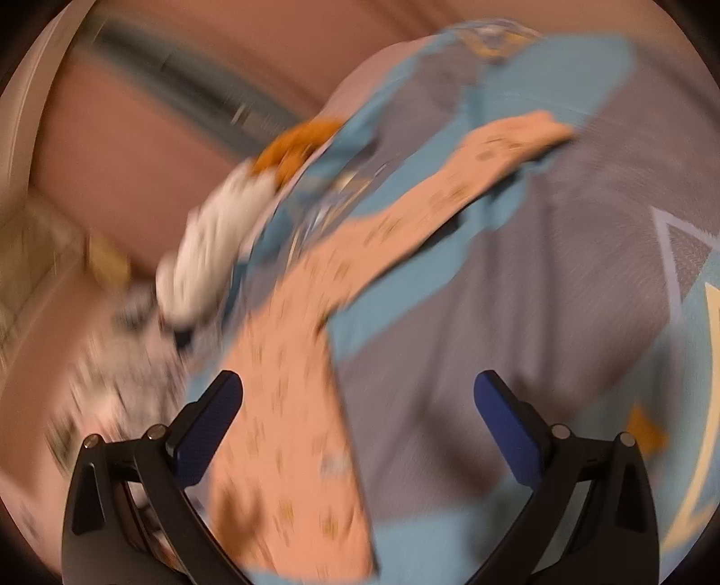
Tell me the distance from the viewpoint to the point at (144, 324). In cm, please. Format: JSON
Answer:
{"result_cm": 120}
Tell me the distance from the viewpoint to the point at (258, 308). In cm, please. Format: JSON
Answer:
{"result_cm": 57}
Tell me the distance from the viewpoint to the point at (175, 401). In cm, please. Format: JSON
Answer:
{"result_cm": 88}
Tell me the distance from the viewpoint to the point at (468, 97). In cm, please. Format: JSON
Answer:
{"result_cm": 31}
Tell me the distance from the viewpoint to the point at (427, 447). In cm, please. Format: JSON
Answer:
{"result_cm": 16}
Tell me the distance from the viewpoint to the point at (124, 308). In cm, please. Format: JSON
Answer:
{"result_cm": 121}
